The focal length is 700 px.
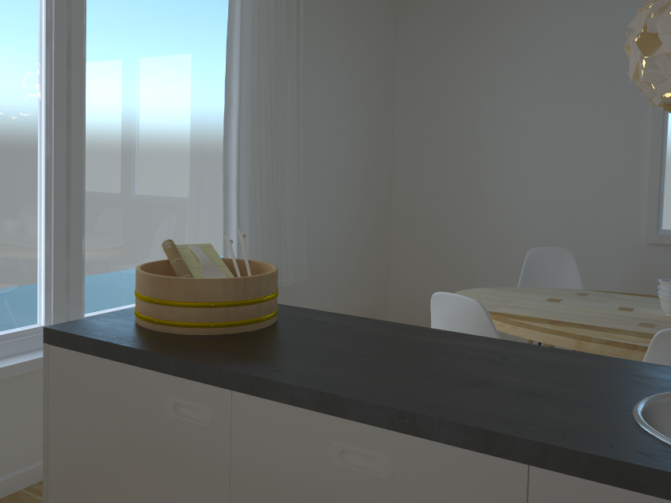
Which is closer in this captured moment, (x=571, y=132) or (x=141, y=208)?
(x=141, y=208)

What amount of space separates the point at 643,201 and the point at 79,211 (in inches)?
140

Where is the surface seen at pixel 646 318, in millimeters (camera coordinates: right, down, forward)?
(1358, 292, 3127)

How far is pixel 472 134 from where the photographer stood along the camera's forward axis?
5.24 meters

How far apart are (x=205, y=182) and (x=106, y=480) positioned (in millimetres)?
2380

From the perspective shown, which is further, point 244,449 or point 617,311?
point 617,311

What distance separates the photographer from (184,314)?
5.58ft

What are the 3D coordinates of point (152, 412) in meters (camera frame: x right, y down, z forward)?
(-0.40, 0.35, 1.56)

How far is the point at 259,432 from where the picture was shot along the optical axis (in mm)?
1410

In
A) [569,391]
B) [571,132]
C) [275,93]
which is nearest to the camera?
[569,391]

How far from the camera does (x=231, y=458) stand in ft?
4.77

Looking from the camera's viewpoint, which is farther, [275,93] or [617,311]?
[275,93]

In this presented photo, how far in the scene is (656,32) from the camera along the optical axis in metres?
2.78

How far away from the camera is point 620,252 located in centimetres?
480

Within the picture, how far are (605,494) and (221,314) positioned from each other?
951 millimetres

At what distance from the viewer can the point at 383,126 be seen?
5412 mm

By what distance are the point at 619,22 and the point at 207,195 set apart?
2.98 meters

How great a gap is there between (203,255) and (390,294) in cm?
383

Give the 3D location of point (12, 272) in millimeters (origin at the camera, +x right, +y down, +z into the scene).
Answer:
(-1339, 88, 2889)

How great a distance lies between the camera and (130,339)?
165cm

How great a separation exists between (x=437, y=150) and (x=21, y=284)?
3371 mm

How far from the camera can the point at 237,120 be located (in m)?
3.78

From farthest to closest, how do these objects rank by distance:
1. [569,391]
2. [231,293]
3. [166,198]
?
1. [166,198]
2. [231,293]
3. [569,391]
